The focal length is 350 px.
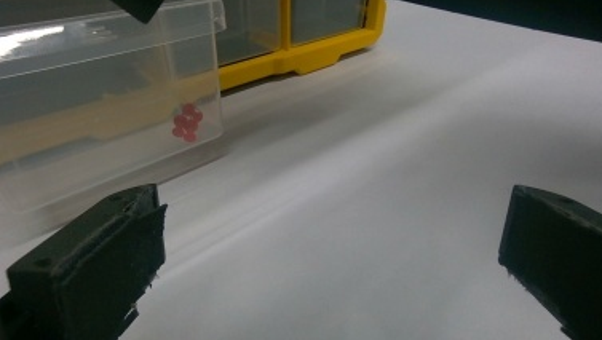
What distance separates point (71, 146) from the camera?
0.546 feet

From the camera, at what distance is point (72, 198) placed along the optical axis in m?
0.207

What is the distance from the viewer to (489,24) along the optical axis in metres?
0.514

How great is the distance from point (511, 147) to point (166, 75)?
9.75 inches

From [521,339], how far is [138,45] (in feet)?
0.684

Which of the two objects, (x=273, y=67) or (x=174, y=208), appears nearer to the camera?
(x=174, y=208)

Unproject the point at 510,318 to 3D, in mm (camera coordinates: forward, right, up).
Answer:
(156, 95, -68)

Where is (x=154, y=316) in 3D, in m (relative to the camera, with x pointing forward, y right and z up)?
(0.152, -0.065, -0.065)

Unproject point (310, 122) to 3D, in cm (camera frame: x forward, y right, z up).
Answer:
(28.3, 0.8, 3.9)

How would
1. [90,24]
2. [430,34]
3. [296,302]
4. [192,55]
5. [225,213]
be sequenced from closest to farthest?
[90,24], [296,302], [192,55], [225,213], [430,34]

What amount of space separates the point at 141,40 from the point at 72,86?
0.125ft

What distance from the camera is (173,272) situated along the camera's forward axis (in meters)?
0.170

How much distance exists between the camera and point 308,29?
34.8cm

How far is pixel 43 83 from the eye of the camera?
0.145m

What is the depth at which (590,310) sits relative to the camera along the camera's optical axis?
0.198 ft

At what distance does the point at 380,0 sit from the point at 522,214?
1.218 ft

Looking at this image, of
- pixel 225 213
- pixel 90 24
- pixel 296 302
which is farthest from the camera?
pixel 225 213

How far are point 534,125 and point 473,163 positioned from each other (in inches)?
3.61

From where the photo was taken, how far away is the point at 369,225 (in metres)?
0.198

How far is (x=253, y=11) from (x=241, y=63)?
44mm

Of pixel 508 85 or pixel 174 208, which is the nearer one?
pixel 174 208

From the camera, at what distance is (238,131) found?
0.269 m

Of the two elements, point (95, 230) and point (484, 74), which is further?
point (484, 74)
